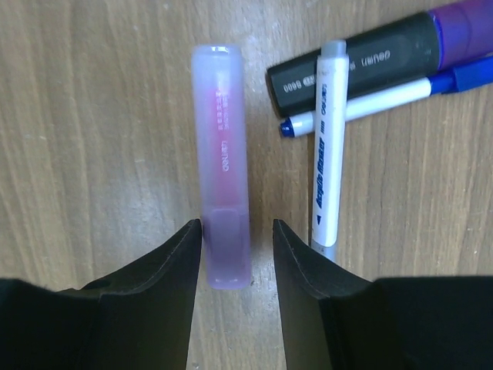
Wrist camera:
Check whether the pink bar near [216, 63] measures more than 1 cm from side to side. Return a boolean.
True
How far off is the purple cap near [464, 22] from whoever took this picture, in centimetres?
12.9 cm.
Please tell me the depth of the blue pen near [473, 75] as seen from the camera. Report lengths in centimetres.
13.6 cm.
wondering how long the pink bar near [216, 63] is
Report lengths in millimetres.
116 mm.
